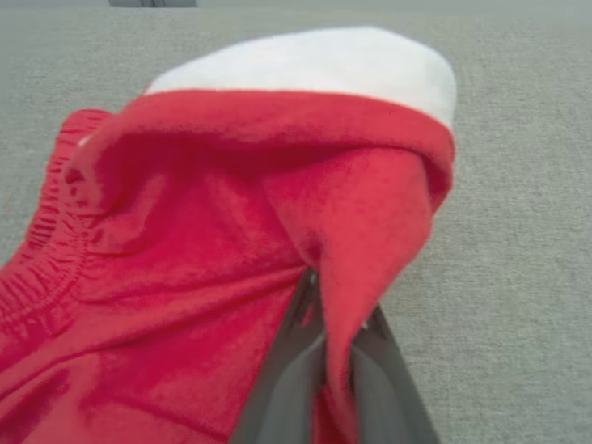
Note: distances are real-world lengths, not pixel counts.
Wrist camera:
As the crow flies, the spot at (496, 216) to the spot at (444, 328) is 64 millimetres.
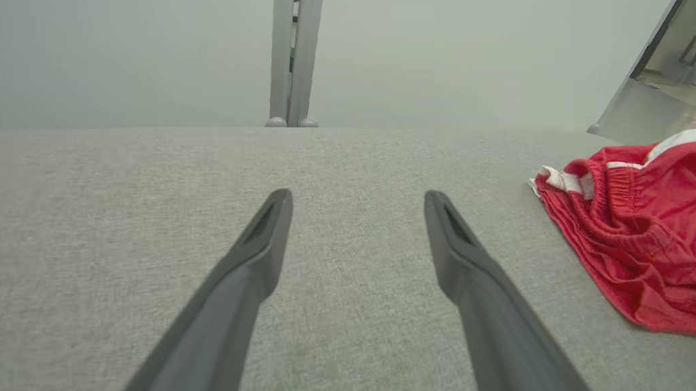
As the crow flies, the spot at (306, 264) to the spot at (396, 68) is 567 millimetres.
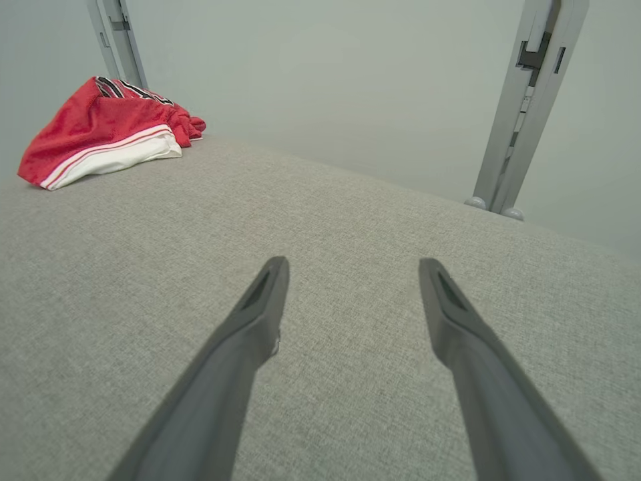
As the crow flies, the spot at (415, 431) to the spot at (368, 318) is 69 millimetres.
